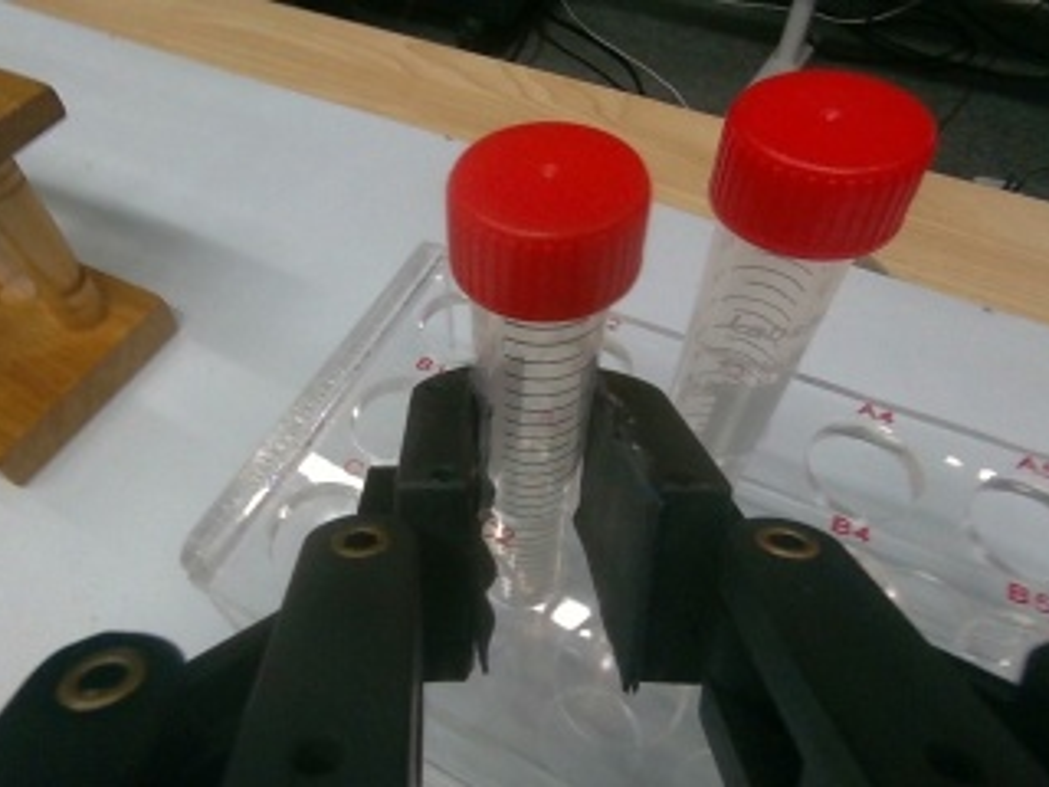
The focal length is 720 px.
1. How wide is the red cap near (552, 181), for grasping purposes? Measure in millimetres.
About 16 mm
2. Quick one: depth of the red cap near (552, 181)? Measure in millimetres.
About 58 mm
